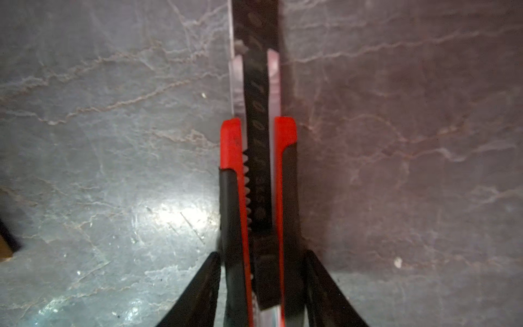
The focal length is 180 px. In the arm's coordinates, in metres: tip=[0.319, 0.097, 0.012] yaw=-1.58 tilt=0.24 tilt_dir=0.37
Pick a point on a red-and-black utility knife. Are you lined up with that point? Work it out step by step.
Red-and-black utility knife: at (278, 279)
Spot straight below the gripper: (256, 259)
Error right in the image ~ 0.012 m
Error up in the image ~ 0.004 m
Image right, in the arm's axes = (cos(yaw), sin(yaw)) = (cos(-1.58), sin(-1.58)) = (-0.009, -1.000)
Image up, in the arm's axes = (-sin(yaw), cos(yaw)) = (1.000, -0.009)
Move = error right * image right + error up * image up = 0.012 * (-0.009, -1.000) + 0.004 * (1.000, -0.009) = (0.004, -0.012) m
New position = tip + move = (0.319, 0.097) + (0.004, -0.012) = (0.323, 0.085) m
Length of the move = sqrt(0.004**2 + (-0.012)**2) = 0.013 m
Lined up (within 0.02 m)? 0.013 < 0.02, so yes
